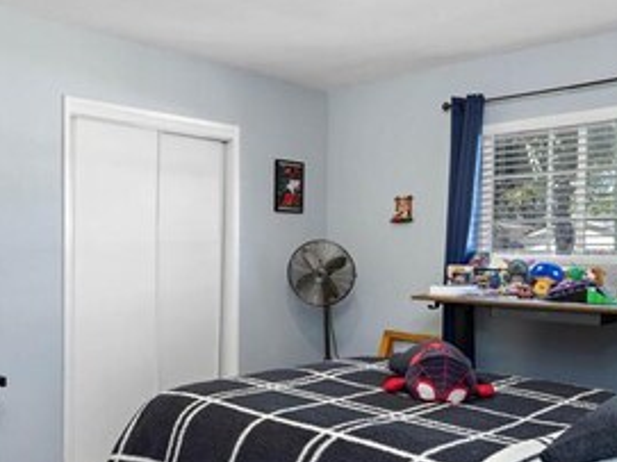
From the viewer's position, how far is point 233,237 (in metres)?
4.38

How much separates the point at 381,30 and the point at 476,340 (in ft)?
6.15

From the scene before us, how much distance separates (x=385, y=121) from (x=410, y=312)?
129 centimetres

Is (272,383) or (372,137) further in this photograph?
(372,137)

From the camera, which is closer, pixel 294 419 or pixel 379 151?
pixel 294 419

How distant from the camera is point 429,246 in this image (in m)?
4.45

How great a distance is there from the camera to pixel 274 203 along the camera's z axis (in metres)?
4.62

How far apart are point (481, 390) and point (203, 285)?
82.7 inches

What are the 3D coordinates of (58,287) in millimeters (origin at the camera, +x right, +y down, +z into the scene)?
(-1311, 298, 3375)

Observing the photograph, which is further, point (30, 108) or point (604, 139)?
point (604, 139)

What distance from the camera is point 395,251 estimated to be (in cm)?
462

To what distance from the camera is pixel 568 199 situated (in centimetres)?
403

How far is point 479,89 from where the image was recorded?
430cm

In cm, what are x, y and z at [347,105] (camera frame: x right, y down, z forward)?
(24, -88, 494)

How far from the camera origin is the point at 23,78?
3.24 metres

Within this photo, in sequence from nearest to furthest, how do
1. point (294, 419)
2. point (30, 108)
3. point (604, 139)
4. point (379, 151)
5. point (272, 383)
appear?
1. point (294, 419)
2. point (272, 383)
3. point (30, 108)
4. point (604, 139)
5. point (379, 151)

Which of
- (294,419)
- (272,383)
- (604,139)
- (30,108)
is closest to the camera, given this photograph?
(294,419)

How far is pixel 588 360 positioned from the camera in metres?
3.83

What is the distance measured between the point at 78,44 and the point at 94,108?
337 mm

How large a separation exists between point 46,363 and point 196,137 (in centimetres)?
166

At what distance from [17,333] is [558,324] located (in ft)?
9.43

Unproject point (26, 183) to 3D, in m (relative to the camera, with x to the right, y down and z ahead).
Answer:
(-1.42, -0.24, 3.25)

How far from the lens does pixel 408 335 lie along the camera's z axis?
4.36m
